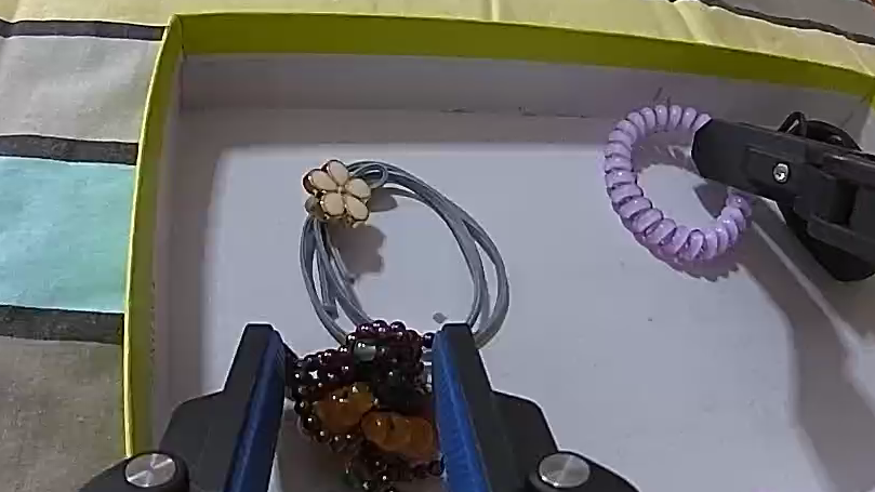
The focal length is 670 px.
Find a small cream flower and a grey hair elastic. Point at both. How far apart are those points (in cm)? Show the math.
Small cream flower: pixel (337, 193), depth ≈ 15.6 cm
Grey hair elastic: pixel (326, 276), depth ≈ 15.5 cm
Offset in the image plane ≈ 2.0 cm
Depth offset = 15.6 - 15.5 = 0.1 cm
Total distance = √(offset in the image plane² + depth offset²) = √(2.0² + 0.1²) = 2.0 cm
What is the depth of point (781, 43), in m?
0.28
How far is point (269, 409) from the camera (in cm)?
10.1
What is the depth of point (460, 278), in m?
0.16
